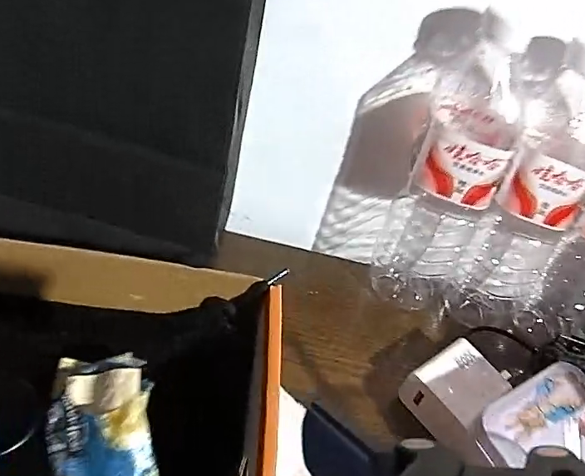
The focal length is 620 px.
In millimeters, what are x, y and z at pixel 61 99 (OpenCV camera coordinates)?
(-124, -78, 319)

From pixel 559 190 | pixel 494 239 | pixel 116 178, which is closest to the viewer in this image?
pixel 116 178

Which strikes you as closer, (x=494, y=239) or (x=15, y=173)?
(x=15, y=173)

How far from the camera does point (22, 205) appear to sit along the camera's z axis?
0.363 m

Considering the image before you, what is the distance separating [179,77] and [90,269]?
10.6 cm

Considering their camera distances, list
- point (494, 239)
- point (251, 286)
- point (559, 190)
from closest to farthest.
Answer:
point (251, 286)
point (559, 190)
point (494, 239)

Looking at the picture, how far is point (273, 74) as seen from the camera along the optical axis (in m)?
0.416

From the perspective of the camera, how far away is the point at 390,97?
419 mm

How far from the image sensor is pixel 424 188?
40.0cm

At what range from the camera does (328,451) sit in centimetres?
12.0

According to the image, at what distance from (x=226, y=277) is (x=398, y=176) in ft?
0.661

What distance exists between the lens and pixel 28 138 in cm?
33.5

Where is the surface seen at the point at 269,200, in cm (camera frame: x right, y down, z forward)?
(-1.8, -2.9, 48.3)

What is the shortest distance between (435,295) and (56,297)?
30.3 centimetres

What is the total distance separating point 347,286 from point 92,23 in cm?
27.5

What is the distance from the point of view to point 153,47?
0.292m

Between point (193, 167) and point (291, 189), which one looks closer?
point (193, 167)

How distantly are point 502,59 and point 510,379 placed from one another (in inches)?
8.60

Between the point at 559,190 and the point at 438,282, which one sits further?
the point at 438,282

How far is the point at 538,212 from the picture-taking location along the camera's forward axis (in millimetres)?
404

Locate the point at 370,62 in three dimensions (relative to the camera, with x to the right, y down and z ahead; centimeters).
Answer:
(5.5, -11.6, 40.5)

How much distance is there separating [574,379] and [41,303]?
326 millimetres

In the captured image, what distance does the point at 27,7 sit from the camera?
28.9 cm
